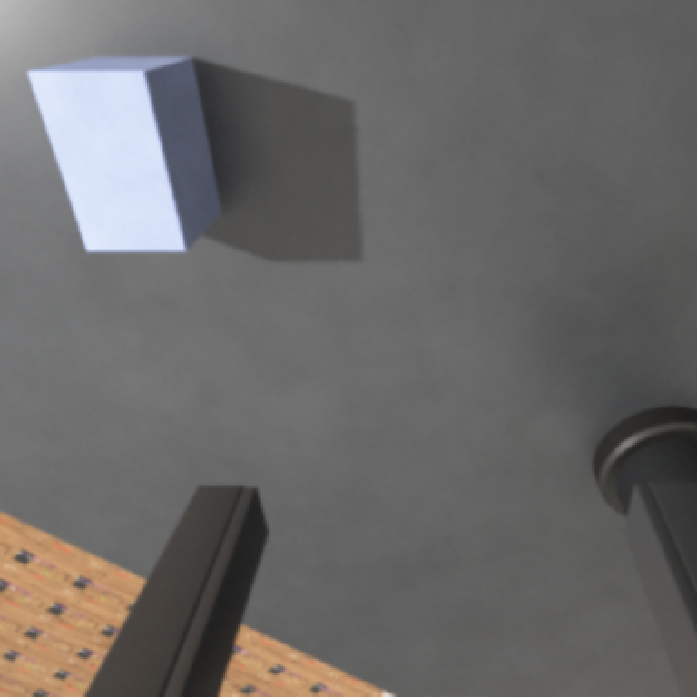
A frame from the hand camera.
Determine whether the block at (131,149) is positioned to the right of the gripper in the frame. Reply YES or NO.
NO
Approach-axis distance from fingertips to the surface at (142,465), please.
21.5 centimeters
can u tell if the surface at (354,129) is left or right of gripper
left
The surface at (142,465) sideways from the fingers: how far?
left by 20.4 centimeters
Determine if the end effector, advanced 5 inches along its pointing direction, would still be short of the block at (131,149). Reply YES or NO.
YES
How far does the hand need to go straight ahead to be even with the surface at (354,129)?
22.0 centimeters
